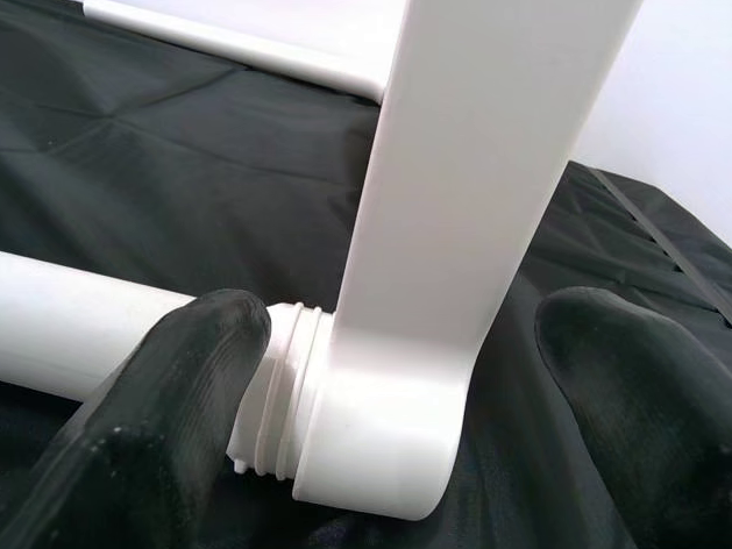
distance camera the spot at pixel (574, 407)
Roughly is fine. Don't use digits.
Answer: nine centimetres
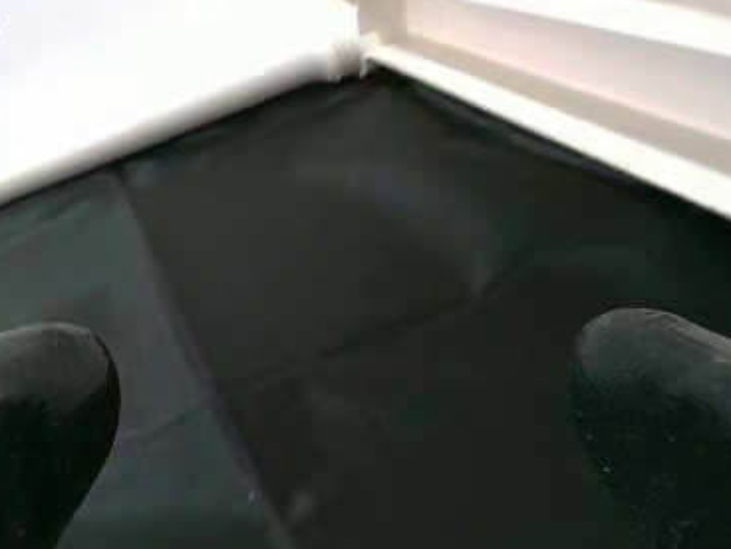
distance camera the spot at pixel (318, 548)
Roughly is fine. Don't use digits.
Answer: twenty-three centimetres
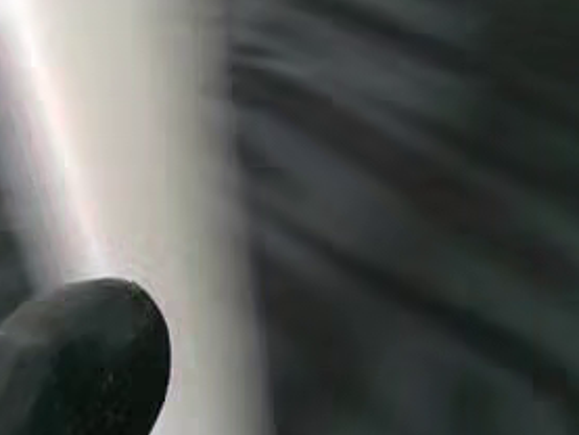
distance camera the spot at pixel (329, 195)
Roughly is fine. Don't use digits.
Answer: thirty centimetres
